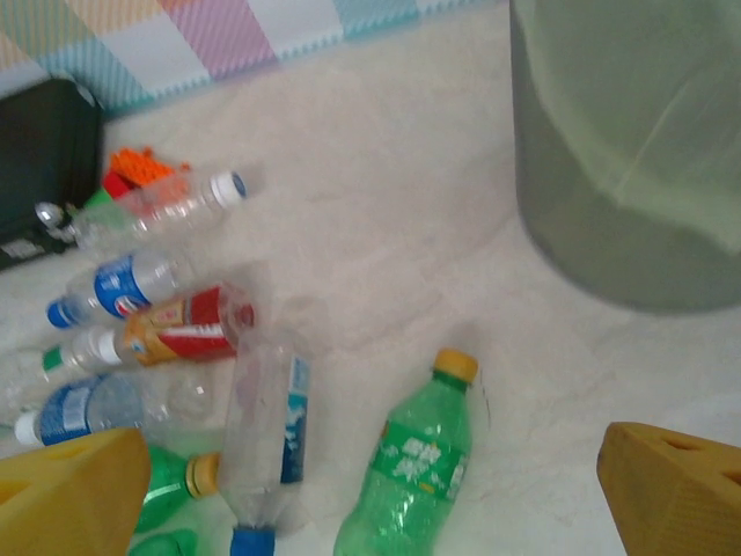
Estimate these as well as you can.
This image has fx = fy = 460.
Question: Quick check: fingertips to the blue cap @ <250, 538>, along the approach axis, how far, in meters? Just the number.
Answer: 0.129

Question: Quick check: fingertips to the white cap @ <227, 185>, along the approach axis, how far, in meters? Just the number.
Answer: 0.346

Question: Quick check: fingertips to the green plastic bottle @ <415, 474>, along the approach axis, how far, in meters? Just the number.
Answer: 0.127

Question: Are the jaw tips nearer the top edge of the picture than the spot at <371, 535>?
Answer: yes

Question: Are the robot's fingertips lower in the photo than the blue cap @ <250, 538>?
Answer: no

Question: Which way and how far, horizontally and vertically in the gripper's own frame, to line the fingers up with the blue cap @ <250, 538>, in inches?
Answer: left 3.1, then down 8.6

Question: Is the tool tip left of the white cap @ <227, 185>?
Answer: no

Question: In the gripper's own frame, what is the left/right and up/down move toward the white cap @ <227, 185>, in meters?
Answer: left 0.130, then down 0.035

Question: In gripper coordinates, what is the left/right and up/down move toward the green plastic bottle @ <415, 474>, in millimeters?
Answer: right 28, then down 155

